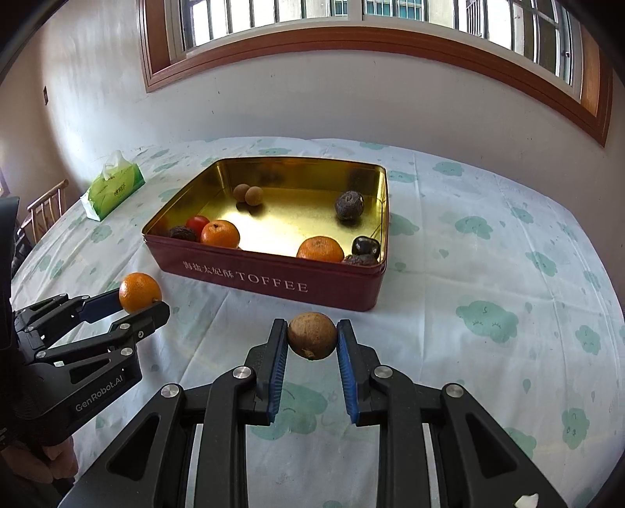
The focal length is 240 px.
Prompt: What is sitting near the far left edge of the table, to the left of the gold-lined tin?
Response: a green tissue box

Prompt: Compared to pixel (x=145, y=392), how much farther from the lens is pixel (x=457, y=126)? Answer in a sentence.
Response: The depth of pixel (x=457, y=126) exceeds that of pixel (x=145, y=392) by 29 cm.

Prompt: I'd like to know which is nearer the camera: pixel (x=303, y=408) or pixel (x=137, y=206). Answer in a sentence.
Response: Comparing pixel (x=303, y=408) with pixel (x=137, y=206), the nearer to the camera is pixel (x=303, y=408).

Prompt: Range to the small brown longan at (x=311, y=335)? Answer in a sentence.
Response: The range from the camera to the small brown longan at (x=311, y=335) is 11 cm.

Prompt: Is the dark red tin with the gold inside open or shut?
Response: open

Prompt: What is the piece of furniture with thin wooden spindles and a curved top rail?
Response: a wooden chair

